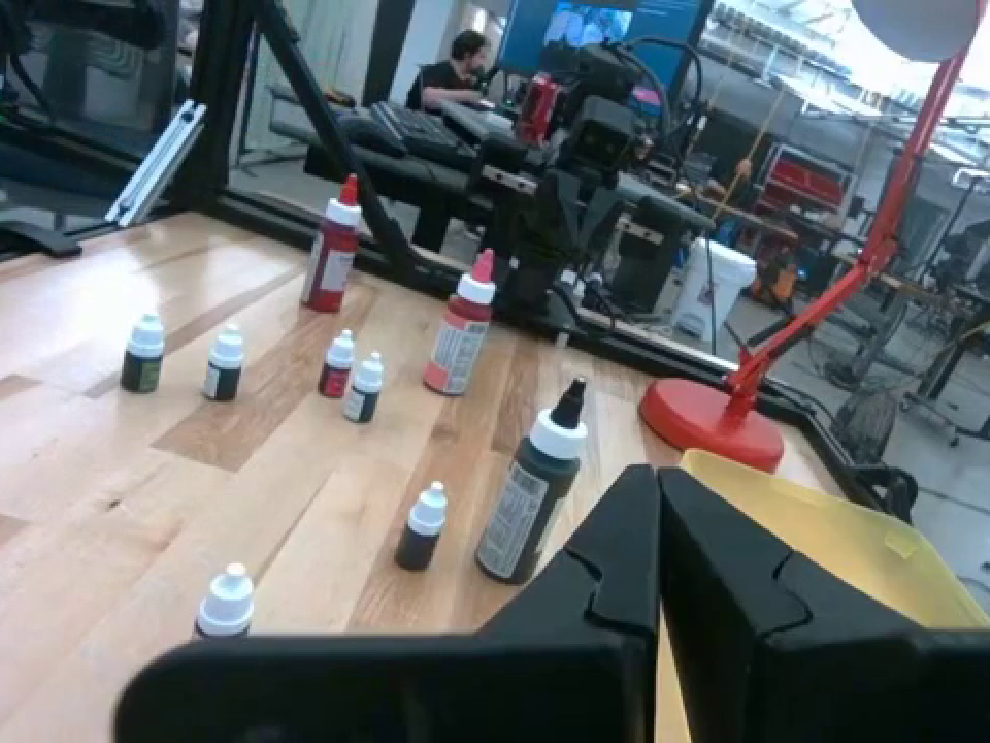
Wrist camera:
### Pulling the yellow tray located at [856, 539] toward the side edge of the photo it's closest to: right or left?
right

### Is the left half of the image free of the part of the yellow tray located at [856, 539]?
yes

